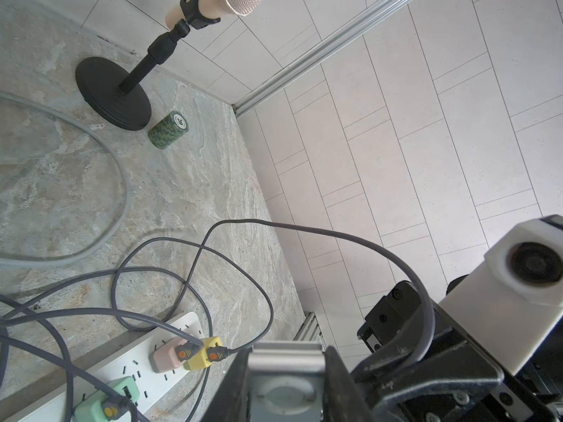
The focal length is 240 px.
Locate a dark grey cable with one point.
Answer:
(324,232)

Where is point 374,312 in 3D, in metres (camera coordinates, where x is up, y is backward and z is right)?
(-0.084, -0.202, 0.082)

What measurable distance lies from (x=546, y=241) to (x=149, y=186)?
479 mm

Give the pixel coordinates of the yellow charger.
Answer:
(202, 356)

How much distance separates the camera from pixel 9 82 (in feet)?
0.98

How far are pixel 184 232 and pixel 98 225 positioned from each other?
5.54 inches

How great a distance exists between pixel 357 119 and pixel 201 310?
0.63m

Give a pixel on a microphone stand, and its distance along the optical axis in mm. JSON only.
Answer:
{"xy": [113, 95], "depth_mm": 400}

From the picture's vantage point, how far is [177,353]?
0.28 metres

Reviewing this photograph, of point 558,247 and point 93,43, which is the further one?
point 93,43

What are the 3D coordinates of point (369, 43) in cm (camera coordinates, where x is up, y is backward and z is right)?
(44.0, -67.6, 25.0)

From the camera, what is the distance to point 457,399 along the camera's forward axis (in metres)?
0.14

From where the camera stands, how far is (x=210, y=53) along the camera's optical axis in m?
0.59

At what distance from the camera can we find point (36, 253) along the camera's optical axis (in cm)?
26.6

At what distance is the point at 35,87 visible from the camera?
1.056 ft

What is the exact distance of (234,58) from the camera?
0.63 m

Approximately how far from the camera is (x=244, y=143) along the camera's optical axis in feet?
2.52

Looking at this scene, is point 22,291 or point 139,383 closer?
point 22,291

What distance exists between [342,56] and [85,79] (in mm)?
627

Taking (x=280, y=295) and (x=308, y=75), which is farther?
(x=308, y=75)
